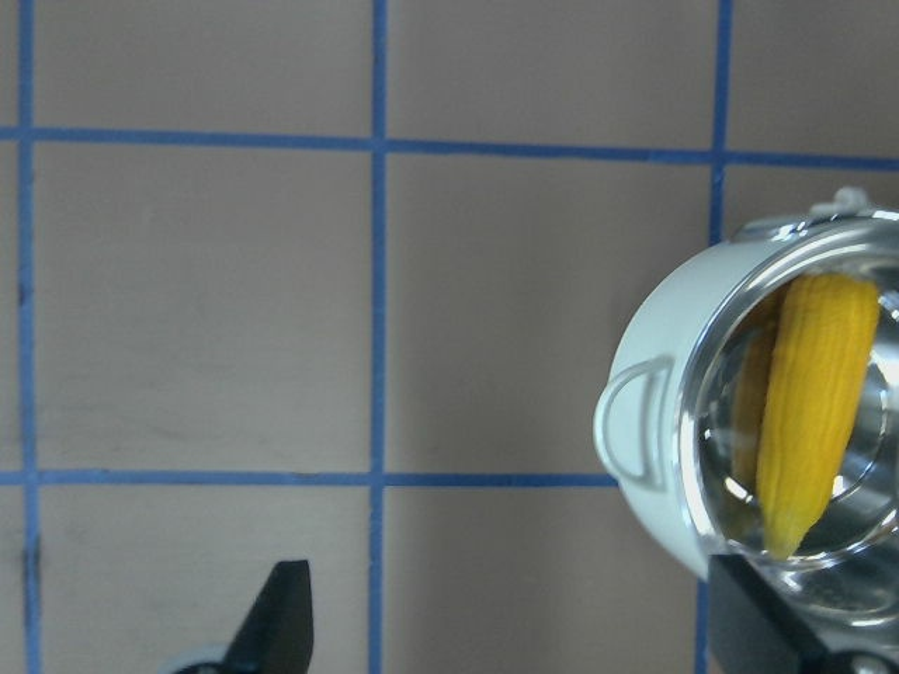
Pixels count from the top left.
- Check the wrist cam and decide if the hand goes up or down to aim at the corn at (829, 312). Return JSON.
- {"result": "up"}
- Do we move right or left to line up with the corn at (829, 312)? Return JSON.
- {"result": "right"}
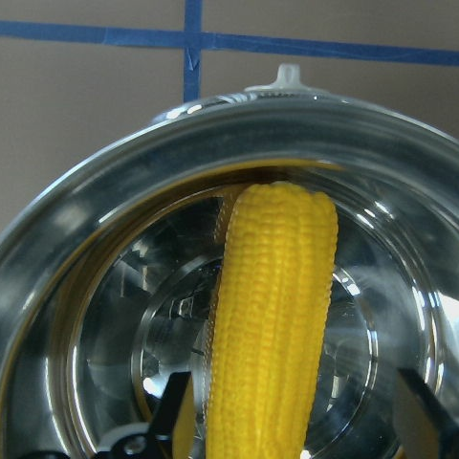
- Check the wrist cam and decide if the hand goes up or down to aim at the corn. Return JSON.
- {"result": "up"}
